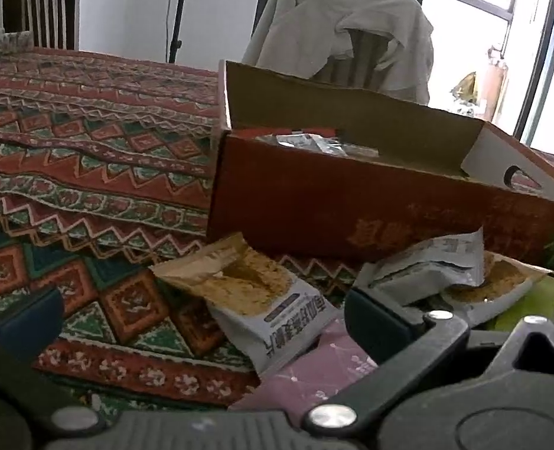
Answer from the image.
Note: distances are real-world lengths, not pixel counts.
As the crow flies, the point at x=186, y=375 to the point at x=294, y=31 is 1.163 m.
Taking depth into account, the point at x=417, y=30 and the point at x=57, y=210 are 1.190 m apart.
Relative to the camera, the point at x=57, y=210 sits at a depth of 0.253 m.
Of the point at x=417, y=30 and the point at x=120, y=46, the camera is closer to the point at x=417, y=30.
